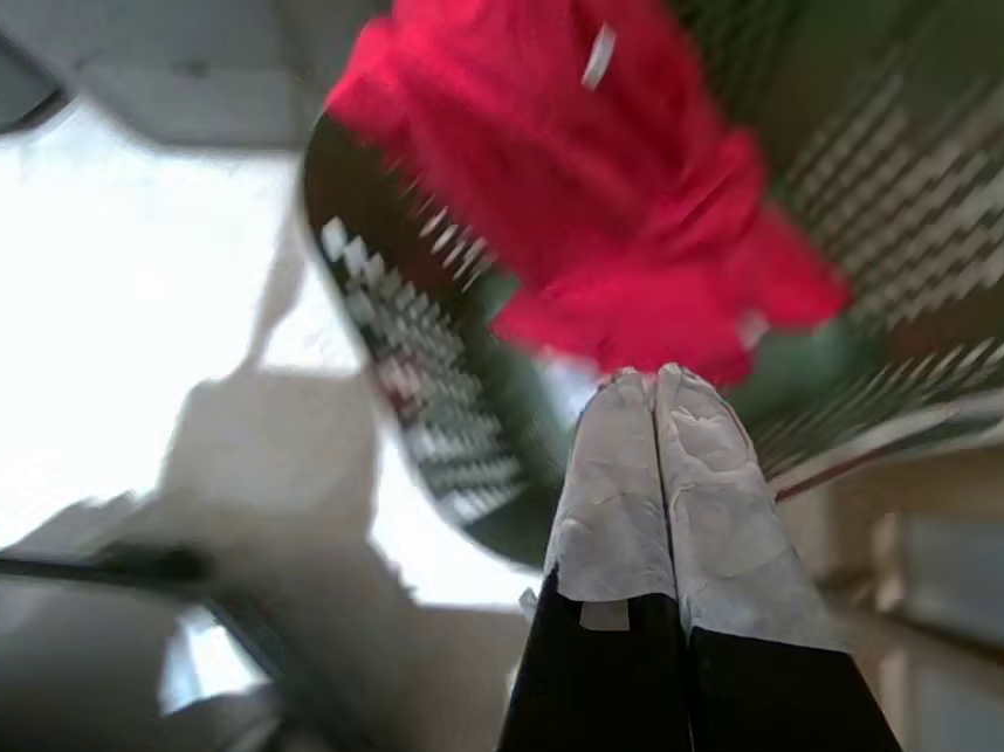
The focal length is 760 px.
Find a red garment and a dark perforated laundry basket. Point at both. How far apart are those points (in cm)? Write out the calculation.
Red garment: at (603, 179), depth ~ 47.0 cm
Dark perforated laundry basket: at (936, 167), depth ~ 49.5 cm
Difference in the image plane ~ 22.0 cm
Depth difference = 49.5 - 47.0 = 2.5 cm
Straight-line distance = sqrt(difference in the image plane**2 + depth difference**2) = sqrt(22.0**2 + 2.5**2) = 22.1 cm
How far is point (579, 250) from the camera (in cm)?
60.2
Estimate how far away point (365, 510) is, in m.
0.665
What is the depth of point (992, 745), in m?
0.463
